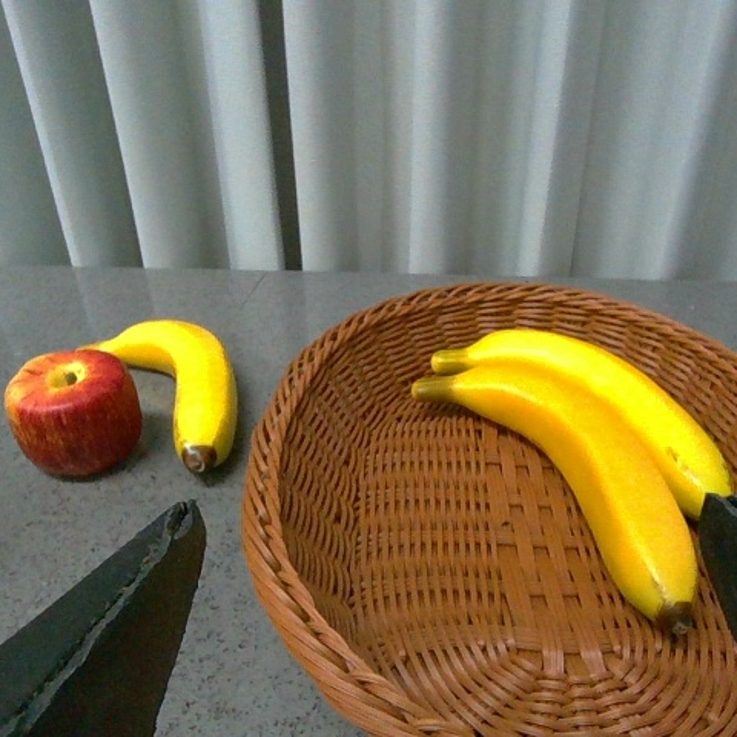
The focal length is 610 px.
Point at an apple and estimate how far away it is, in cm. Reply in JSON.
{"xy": [69, 399], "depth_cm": 33.1}
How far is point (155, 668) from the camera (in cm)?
8.3
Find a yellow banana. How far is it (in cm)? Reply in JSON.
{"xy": [687, 456], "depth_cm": 30.0}
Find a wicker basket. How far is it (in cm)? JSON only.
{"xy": [421, 553], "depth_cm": 28.9}
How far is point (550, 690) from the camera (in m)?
0.23
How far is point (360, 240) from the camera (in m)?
0.66
